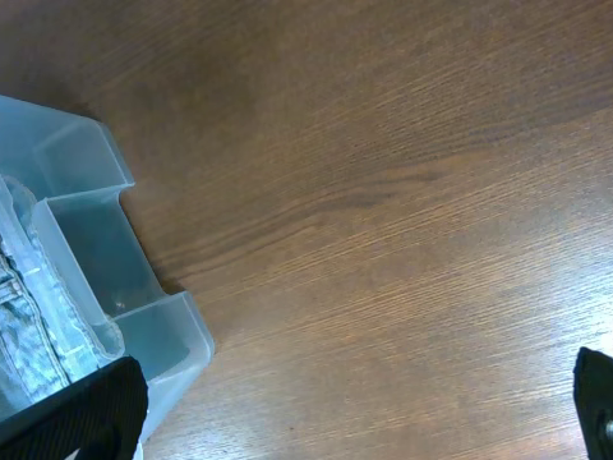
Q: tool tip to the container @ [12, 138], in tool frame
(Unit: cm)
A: left 25.1 / up 0.4 / forward 23.6
